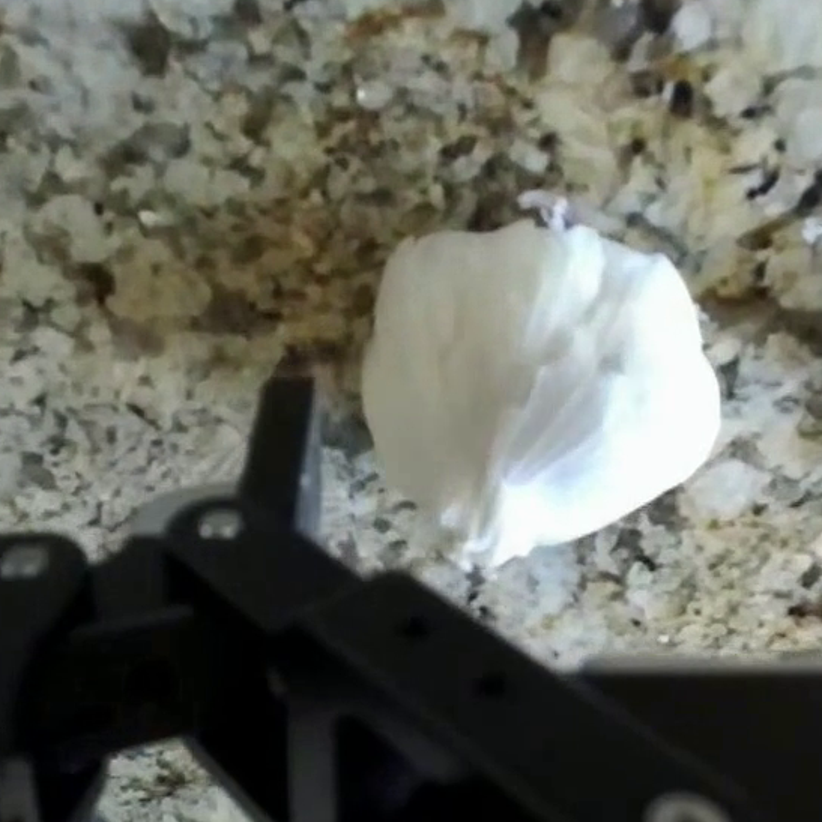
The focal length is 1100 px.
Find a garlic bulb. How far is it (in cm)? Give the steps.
Position in the image: (540, 379)
Endpoints: (370, 427), (697, 329)
Size in the image = √((697 − 370)² + (427 − 329)²) = 341 px
True size ≈ 5.6 cm
Depth = focal length × true size ÷ size in the image = 1100 × 5.6 ÷ 341 = 18.1 cm
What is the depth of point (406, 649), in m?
0.089
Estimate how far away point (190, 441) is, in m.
0.222
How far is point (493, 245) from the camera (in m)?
0.176
